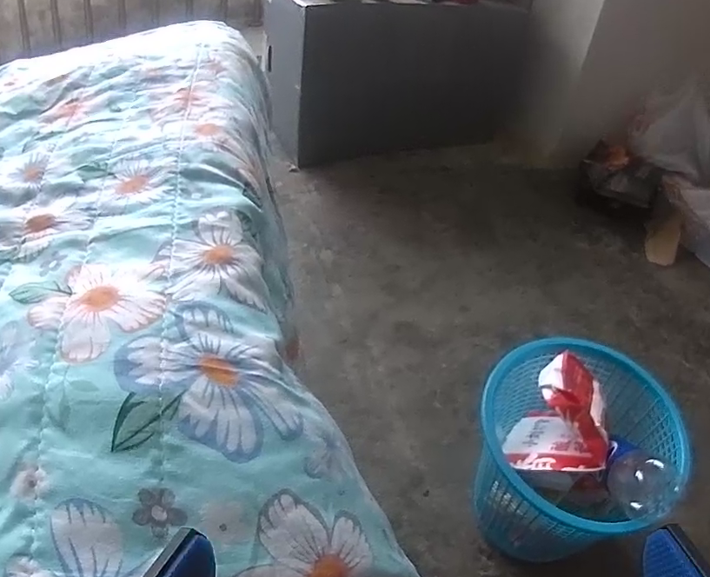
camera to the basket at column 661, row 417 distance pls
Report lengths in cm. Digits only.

55.4

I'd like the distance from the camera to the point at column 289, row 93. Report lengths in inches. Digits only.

46.9

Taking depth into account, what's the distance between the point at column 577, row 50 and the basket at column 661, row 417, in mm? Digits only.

1009

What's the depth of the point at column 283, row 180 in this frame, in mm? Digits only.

1216

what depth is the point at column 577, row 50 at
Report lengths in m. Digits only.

1.181

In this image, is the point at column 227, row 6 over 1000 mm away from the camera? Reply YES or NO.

YES

